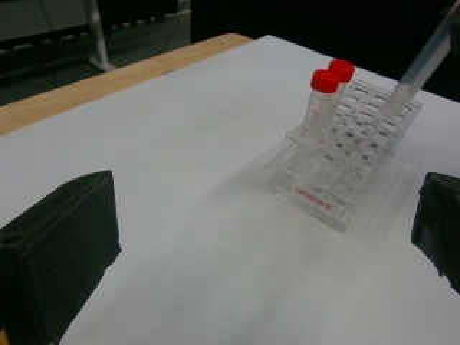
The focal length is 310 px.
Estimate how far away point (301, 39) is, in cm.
110.6
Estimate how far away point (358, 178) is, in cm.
25.1
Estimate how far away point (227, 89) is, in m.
0.467
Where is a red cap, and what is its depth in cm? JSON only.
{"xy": [325, 78], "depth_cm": 23.4}
